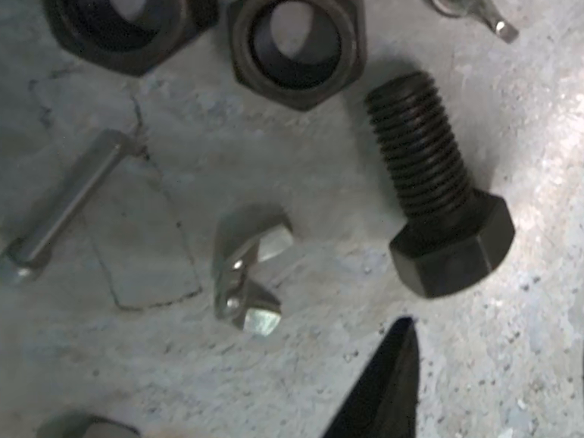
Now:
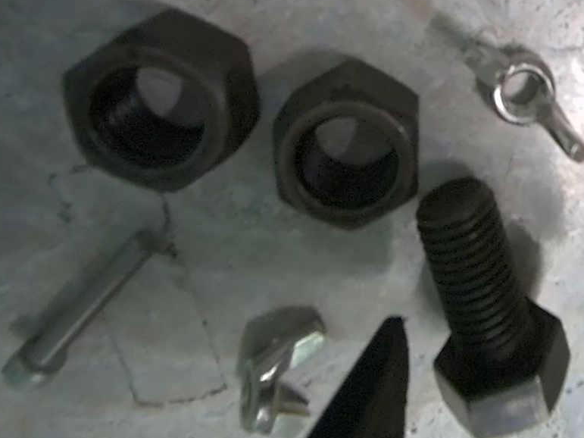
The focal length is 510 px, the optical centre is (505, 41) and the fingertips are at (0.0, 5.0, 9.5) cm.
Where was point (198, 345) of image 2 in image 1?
[173, 247]
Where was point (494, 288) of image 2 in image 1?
[439, 159]
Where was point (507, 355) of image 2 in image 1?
[452, 225]
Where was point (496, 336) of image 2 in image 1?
[441, 205]
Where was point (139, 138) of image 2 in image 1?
[107, 27]
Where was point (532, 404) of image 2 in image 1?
[476, 262]
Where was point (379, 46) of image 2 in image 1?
out of view
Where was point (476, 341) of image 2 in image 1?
[423, 210]
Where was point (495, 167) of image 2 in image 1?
[439, 64]
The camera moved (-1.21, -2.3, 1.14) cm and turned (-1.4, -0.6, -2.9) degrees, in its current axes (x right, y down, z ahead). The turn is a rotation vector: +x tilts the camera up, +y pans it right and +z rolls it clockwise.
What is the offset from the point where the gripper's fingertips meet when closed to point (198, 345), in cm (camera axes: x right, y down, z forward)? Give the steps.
In image 1: (173, 247)
Lens distortion: small
With the camera's turn undone = (173, 247) rotated by (1.4, 0.6, 2.9) degrees = (174, 215)
Shift in y = 215 - 345 = -130 px
Pixels from centre = 215 - 41 = 174 px
Depth = (focal length * move down - pixels from centre * move ahead) / shift = (510 * (-2.3) - 174 * 1.14) / (-130) = (-1173 - 198.36) / (-130) = -1371.36 / (-130) = 10.5 cm
Right of the camera: about -6.3 cm
Down from the camera: about 5.9 cm
Offset = (right, down, depth) - fingertips = (-6.3, 5.9, 10.5) - (0.0, 5.0, 9.5) = (-6.3, 0.9, 1.0) cm
Would the fingertips close on that exact spot? no
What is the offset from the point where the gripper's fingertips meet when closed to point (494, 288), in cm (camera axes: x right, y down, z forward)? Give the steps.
In image 1: (439, 159)
Lens distortion: small
With the camera's turn undone = (439, 159) rotated by (1.4, 0.6, 2.9) degrees = (439, 142)
Shift in y = 142 - 288 = -146 px
Pixels from centre = 142 - 41 = 101 px
Depth = (focal length * move down - pixels from centre * move ahead) / shift = (510 * (-2.3) - 101 * 1.14) / (-146) = (-1173 - 115.14) / (-146) = -1288.14 / (-146) = 8.8 cm
Right of the camera: about -0.2 cm
Down from the camera: about 4.0 cm
Offset = (right, down, depth) - fingertips = (-0.2, 4.0, 8.8) - (0.0, 5.0, 9.5) = (-0.2, -1.0, -0.7) cm
Would the fingertips close on that exact spot? maybe
